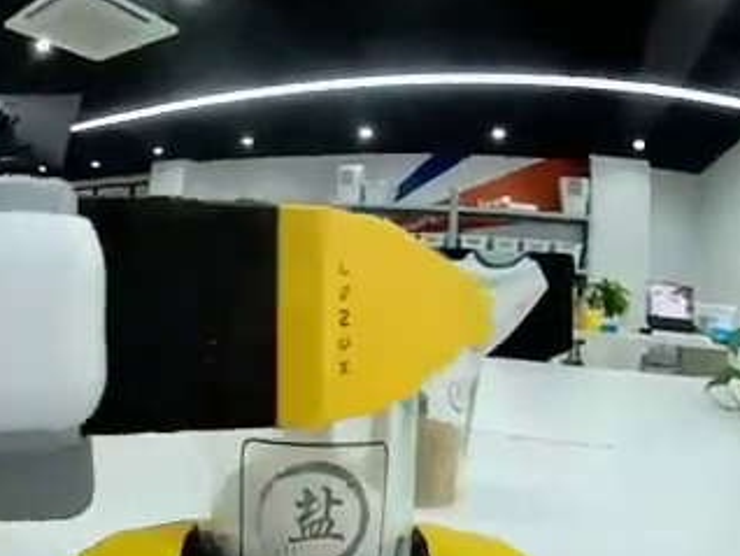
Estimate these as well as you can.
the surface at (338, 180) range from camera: 5614 millimetres
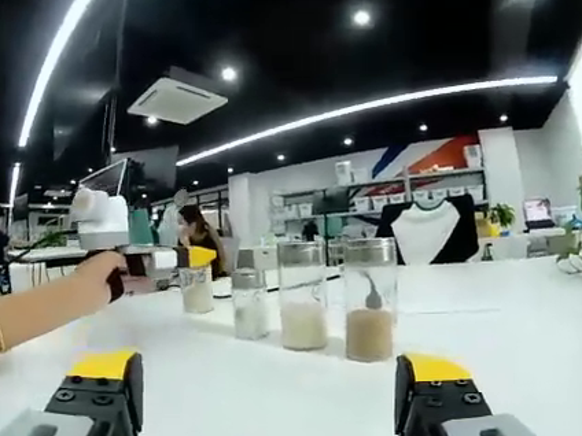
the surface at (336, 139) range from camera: 5503 millimetres
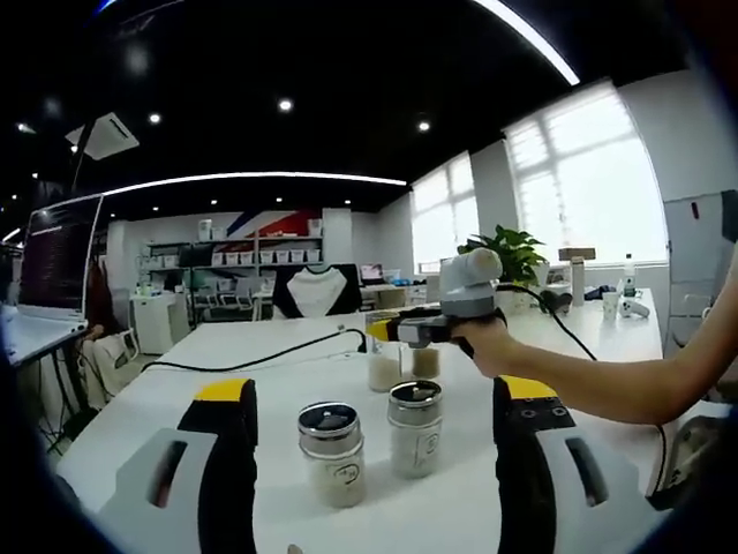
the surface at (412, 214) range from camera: 4508 millimetres
